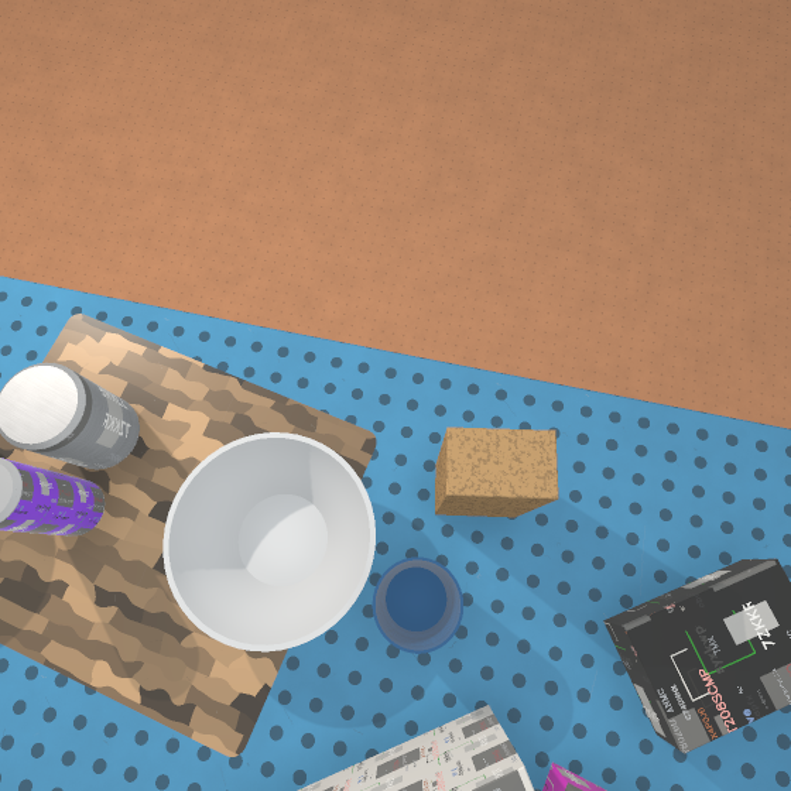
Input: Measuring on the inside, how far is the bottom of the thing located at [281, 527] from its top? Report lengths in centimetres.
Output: About 5.7 cm
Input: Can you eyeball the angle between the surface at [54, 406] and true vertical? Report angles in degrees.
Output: About 90 degrees
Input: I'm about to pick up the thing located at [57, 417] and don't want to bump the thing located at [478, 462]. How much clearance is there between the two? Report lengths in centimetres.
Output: About 29.3 cm
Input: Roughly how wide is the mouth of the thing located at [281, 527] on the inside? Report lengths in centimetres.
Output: About 16.9 cm
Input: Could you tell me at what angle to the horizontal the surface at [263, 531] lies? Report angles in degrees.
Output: About 0 degrees
